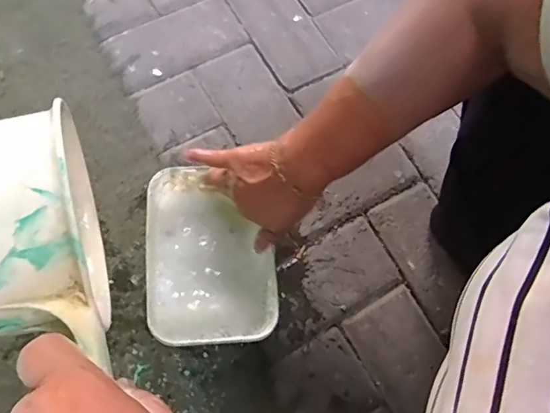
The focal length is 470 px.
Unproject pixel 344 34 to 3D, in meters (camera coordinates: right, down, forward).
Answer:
(0.110, -0.272, 0.751)

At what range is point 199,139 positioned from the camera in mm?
661

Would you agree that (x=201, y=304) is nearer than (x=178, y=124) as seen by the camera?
Yes

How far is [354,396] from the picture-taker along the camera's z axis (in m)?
0.579

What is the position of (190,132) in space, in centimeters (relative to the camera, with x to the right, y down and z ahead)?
(-12.0, -10.4, 66.8)

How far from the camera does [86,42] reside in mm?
700

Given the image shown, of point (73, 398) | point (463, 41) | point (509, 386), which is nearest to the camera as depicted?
point (73, 398)

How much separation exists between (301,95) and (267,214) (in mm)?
296

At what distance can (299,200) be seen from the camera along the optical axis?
44.4 centimetres

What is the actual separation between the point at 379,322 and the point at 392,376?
66 millimetres

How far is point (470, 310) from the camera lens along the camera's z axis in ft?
0.826

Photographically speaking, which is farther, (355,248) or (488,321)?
(355,248)

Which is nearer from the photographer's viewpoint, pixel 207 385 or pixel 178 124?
pixel 207 385

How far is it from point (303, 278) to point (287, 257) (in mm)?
35

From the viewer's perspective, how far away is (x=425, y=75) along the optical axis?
333 mm

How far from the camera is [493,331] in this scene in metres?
0.229

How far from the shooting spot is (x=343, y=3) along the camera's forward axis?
78.3 centimetres

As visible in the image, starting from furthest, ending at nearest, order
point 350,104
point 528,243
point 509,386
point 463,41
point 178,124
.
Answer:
point 178,124
point 350,104
point 463,41
point 528,243
point 509,386

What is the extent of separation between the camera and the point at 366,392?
583 mm

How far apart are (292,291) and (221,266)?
10.2cm

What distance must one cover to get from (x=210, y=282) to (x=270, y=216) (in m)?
0.140

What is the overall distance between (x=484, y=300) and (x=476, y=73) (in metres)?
0.164

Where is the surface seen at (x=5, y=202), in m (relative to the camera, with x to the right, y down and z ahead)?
(-0.135, -0.002, 0.236)
